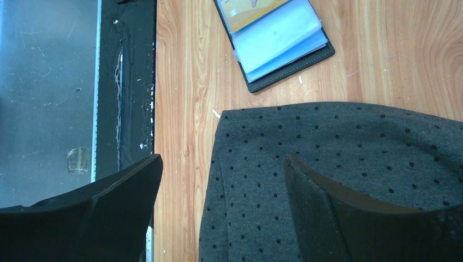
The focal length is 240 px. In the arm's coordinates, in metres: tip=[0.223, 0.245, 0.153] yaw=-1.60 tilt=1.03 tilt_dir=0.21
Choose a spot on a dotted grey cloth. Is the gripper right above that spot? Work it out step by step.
Dotted grey cloth: pixel (386, 149)
Where the gripper would land: (264, 159)
Gap right in the picture ≈ 0.117 m
Gap up in the picture ≈ 0.009 m
Picture right, in the arm's axes = (cos(yaw), sin(yaw)) = (cos(-1.60), sin(-1.60)) = (-0.029, -1.000)
Picture up, in the arm's axes = (-sin(yaw), cos(yaw)) = (1.000, -0.029)
Move = gap right × picture right + gap up × picture up = 0.117 × (-0.029, -1.000) + 0.009 × (1.000, -0.029) = (0.006, -0.117) m
Target = tip + move = (0.223, 0.245) + (0.006, -0.117) = (0.229, 0.128) m
Length of the move = √(0.006² + (-0.117)²) = 0.117 m
Lined up (within 0.02 m)? 0.117 ≥ 0.02, so no
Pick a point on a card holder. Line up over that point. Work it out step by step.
Card holder: pixel (288, 60)
Where the gripper would land: (264, 159)
Gap right in the picture ≈ 0.029 m
Gap up in the picture ≈ 0.111 m
Picture right, in the arm's axes = (cos(yaw), sin(yaw)) = (cos(-1.60), sin(-1.60)) = (-0.029, -1.000)
Picture up, in the arm's axes = (-sin(yaw), cos(yaw)) = (1.000, -0.029)
Move = gap right × picture right + gap up × picture up = 0.029 × (-0.029, -1.000) + 0.111 × (1.000, -0.029) = (0.110, -0.032) m
Target = tip + move = (0.223, 0.245) + (0.110, -0.032) = (0.333, 0.213) m
Length of the move = √(0.110² + (-0.032)²) = 0.115 m
Lined up before the move (within 0.02 m)? 0.115 ≥ 0.02, so no
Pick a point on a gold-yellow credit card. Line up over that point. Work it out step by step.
Gold-yellow credit card: pixel (243, 11)
Where the gripper would land: (264, 159)
Gap right in the picture ≈ -0.023 m
Gap up in the picture ≈ 0.184 m
Picture right, in the arm's axes = (cos(yaw), sin(yaw)) = (cos(-1.60), sin(-1.60)) = (-0.029, -1.000)
Picture up, in the arm's axes = (-sin(yaw), cos(yaw)) = (1.000, -0.029)
Move = gap right × picture right + gap up × picture up = -0.023 × (-0.029, -1.000) + 0.184 × (1.000, -0.029) = (0.185, 0.018) m
Target = tip + move = (0.223, 0.245) + (0.185, 0.018) = (0.408, 0.263) m
Length of the move = √(0.185² + 0.018²) = 0.186 m
Lined up before the move (within 0.02 m)? 0.186 ≥ 0.02, so no
